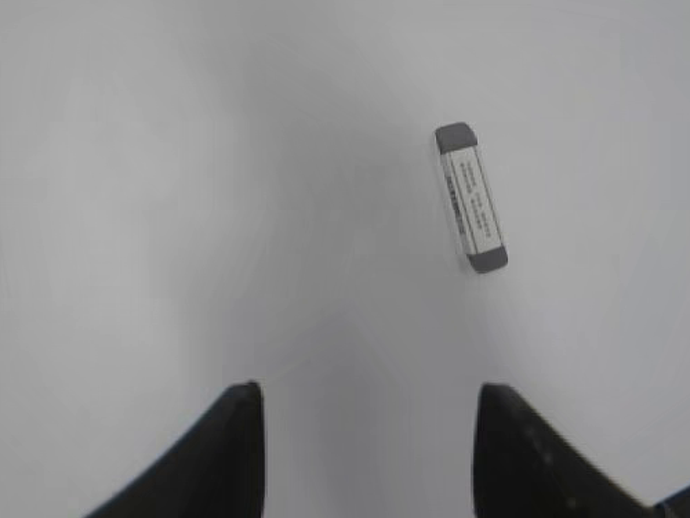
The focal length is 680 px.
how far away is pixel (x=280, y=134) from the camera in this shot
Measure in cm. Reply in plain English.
From where the picture was taken, pixel (x=280, y=134) is about 28.6 centimeters away.

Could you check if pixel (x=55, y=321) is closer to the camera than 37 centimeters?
Yep.

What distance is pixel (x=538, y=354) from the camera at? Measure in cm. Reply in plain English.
In camera coordinates, pixel (x=538, y=354) has a depth of 31.1 centimeters.

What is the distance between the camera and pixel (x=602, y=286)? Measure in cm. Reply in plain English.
Relative to the camera, pixel (x=602, y=286) sits at a depth of 31.3 centimeters.

